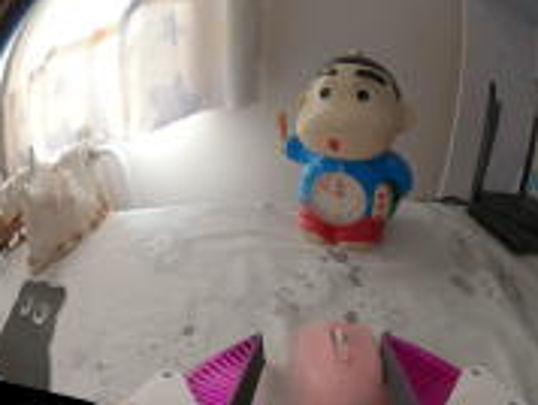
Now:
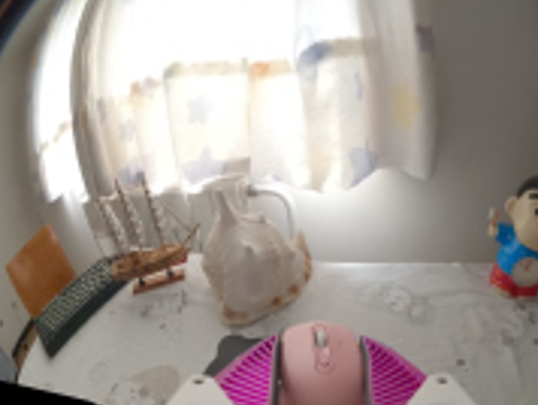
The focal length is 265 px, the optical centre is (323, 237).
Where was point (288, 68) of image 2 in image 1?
[117, 28]
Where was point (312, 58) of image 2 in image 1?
[128, 13]
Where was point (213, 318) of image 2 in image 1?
[26, 268]
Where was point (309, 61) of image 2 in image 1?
[126, 16]
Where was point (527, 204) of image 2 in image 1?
[315, 88]
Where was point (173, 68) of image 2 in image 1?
[52, 52]
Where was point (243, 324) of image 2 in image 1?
[37, 270]
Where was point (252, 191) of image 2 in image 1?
[93, 153]
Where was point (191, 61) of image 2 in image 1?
[64, 43]
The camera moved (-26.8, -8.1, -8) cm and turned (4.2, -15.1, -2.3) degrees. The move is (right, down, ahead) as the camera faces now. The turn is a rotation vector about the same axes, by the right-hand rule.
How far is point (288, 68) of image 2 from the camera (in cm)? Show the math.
In image 1: (117, 28)
Lens distortion: too large to triangulate
Estimated depth: about 48.2 cm
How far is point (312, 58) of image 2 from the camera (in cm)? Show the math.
In image 1: (128, 13)
Lens distortion: too large to triangulate
Estimated depth: about 43.4 cm
